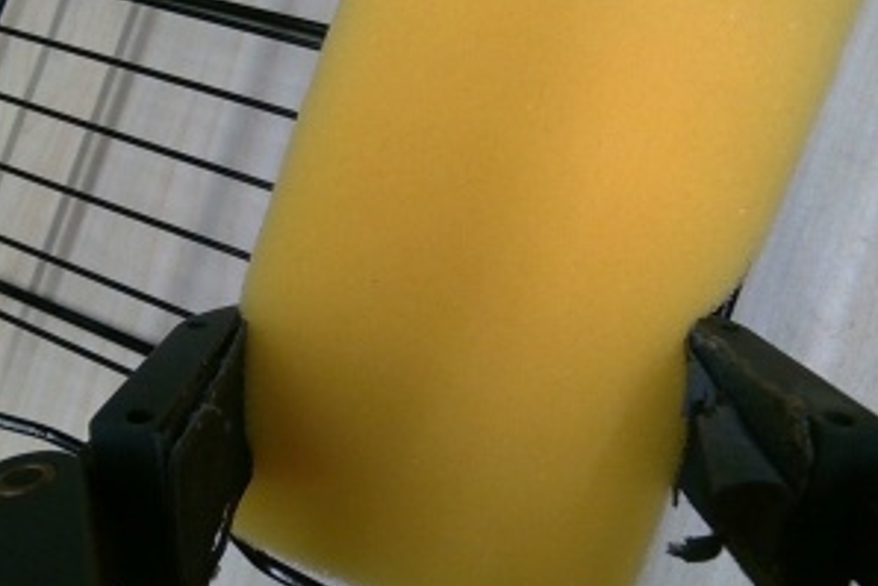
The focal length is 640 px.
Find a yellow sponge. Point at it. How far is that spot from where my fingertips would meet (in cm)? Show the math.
Where the fingertips would meet: pixel (452, 360), depth ≈ 11.4 cm
Yellow sponge: pixel (561, 110), depth ≈ 9.0 cm
Forward = object depth - fingertip depth = 9.0 - 11.4 = -2.4 cm
Right of the fingertips ≈ 1.3 cm
Down from the fingertips ≈ -3.7 cm
Total distance = √(forward² + right² + down²) = √((-2.4)² + 1.3² + (-3.7)²) = 4.6 cm
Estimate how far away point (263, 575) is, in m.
0.18
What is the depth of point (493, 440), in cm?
9.4
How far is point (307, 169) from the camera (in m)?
0.10
